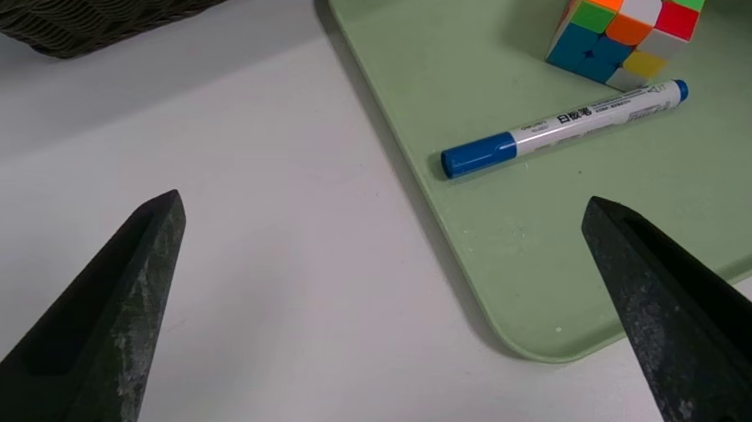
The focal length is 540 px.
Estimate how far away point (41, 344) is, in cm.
7.7
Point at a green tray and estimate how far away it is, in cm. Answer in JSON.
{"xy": [744, 168], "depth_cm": 30.0}
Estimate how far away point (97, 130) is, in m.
0.310
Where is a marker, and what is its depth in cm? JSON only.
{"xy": [662, 96], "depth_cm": 29.4}
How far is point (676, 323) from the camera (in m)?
0.089
